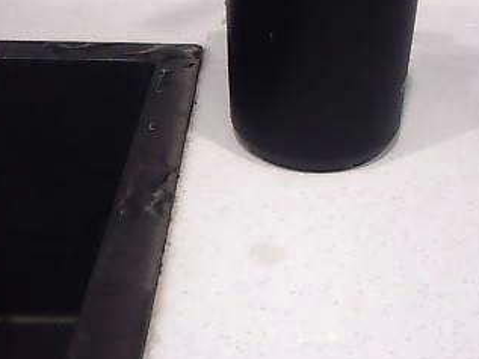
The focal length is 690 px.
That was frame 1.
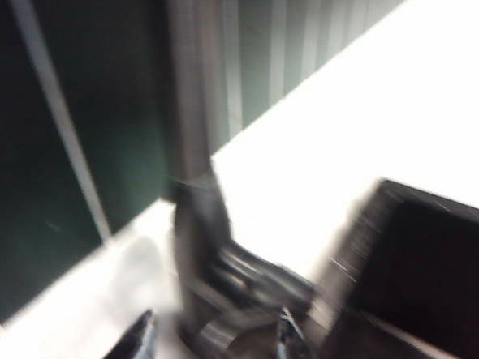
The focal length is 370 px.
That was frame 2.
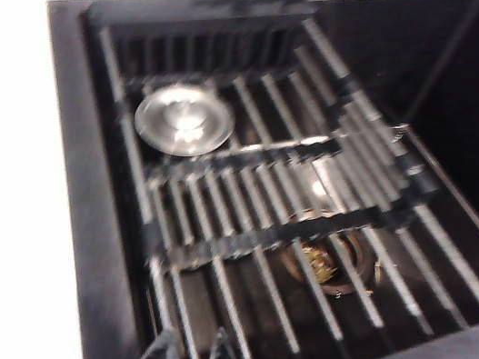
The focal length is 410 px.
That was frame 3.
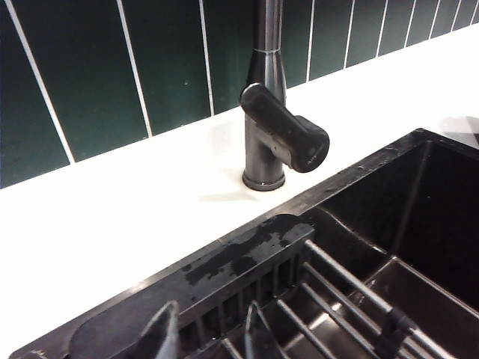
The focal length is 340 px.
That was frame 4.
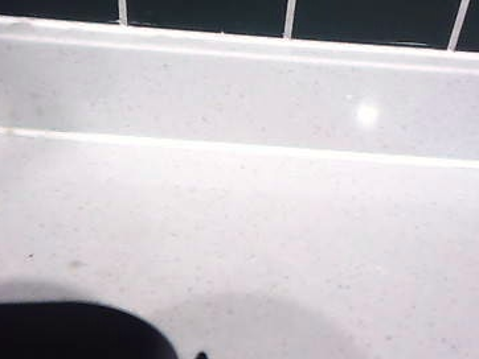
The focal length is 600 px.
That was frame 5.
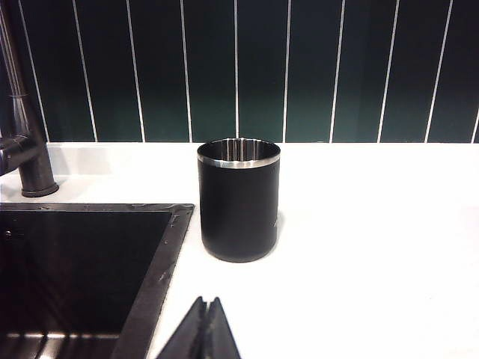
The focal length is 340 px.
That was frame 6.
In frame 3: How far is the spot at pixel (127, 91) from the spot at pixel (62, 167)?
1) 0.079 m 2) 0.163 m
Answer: 2
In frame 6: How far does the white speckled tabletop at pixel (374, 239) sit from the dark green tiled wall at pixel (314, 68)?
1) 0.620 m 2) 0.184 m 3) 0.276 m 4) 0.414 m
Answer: 3
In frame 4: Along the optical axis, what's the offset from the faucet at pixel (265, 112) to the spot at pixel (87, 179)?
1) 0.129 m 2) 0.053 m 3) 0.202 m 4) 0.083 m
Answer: 4
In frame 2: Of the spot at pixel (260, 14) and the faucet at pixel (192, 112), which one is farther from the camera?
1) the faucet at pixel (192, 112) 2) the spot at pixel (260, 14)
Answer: 2
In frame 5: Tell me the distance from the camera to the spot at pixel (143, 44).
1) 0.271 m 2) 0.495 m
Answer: 1
